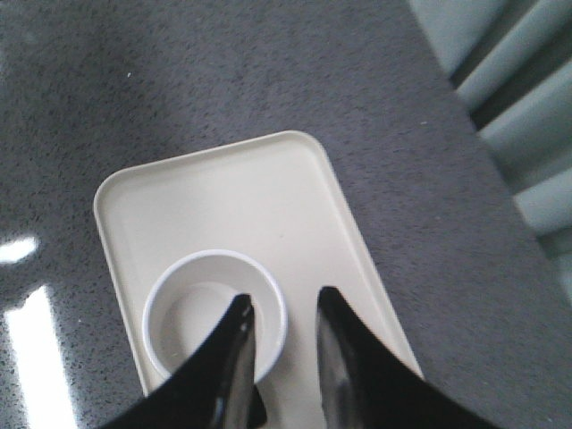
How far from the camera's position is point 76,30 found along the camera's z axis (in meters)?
0.445

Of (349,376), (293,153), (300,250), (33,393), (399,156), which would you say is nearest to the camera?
(349,376)

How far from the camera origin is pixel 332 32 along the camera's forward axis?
1.713 feet

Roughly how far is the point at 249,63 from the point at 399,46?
7.49 inches

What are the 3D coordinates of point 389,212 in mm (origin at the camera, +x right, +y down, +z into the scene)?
(102, 7, 448)

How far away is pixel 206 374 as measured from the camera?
3.14 inches

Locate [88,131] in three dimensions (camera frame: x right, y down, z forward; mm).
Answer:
(-187, -68, 410)

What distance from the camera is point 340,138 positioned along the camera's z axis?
471mm

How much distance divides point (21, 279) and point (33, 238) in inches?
1.36

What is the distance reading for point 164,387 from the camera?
73mm

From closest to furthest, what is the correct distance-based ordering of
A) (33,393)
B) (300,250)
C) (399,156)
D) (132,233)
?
1. (33,393)
2. (132,233)
3. (300,250)
4. (399,156)

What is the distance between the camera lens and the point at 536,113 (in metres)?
0.483

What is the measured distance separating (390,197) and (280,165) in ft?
0.392

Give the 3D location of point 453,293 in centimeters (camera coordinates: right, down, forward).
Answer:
(16.1, 8.6, 43.1)

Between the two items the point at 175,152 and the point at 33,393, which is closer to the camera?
the point at 33,393

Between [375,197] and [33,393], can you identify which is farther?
[375,197]

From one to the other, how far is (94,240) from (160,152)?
0.102 m

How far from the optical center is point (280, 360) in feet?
1.215

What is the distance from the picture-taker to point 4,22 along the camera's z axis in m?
0.430

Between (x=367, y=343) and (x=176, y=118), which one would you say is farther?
(x=176, y=118)

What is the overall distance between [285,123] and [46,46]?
246 mm

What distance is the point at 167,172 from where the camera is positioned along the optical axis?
0.409 meters

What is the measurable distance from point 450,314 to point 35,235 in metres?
0.378
